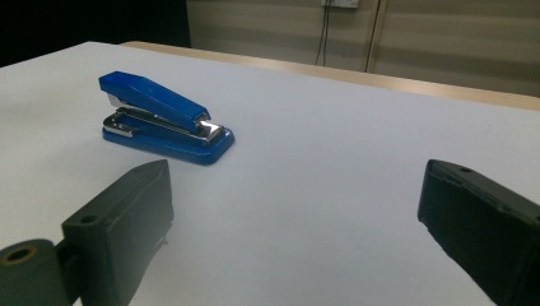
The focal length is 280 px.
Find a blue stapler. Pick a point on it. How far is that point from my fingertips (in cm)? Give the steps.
Where the fingertips would meet: pixel (291, 173), depth ≈ 11.2 cm
Blue stapler: pixel (158, 124), depth ≈ 25.6 cm
Forward = object depth - fingertip depth = 25.6 - 11.2 = 14.4 cm
Right of the fingertips ≈ -11.1 cm
Down from the fingertips ≈ -3.5 cm
Total distance = √(forward² + right² + down²) = √(14.4² + (-11.1)² + (-3.5)²) = 18.5 cm
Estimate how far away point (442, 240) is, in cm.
8.4
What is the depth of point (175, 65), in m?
0.444
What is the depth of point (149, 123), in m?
0.260
